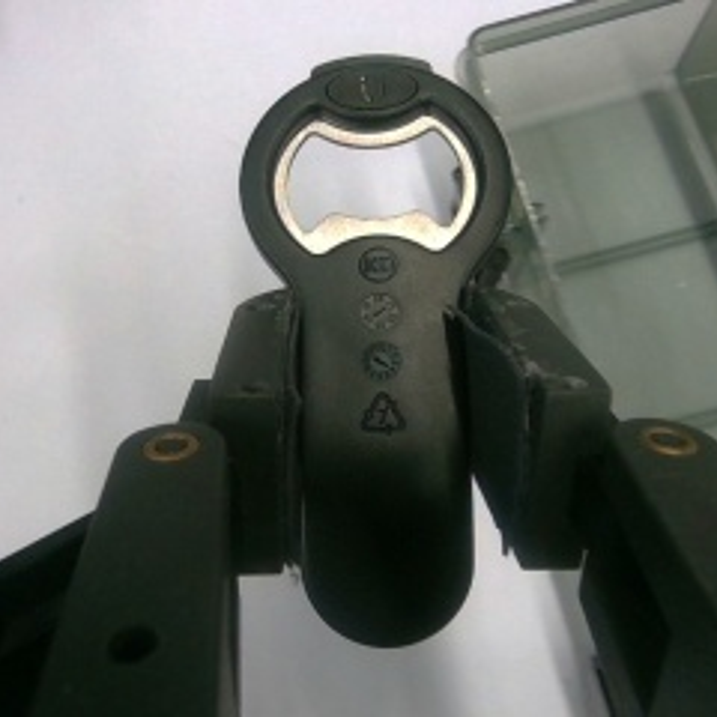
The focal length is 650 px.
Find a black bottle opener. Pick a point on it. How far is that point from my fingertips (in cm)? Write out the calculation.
Where the fingertips would meet: at (385, 396), depth ≈ 11.2 cm
Black bottle opener: at (374, 273), depth ≈ 9.0 cm
Ahead = object depth - fingertip depth = 9.0 - 11.2 = -2.2 cm
Right of the fingertips ≈ -0.3 cm
Down from the fingertips ≈ -1.8 cm
Distance = √(ahead² + right² + down²) = √((-2.2)² + (-0.3)² + (-1.8)²) = 2.9 cm
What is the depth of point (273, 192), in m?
0.096
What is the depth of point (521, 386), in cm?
7.3
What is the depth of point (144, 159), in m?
0.205
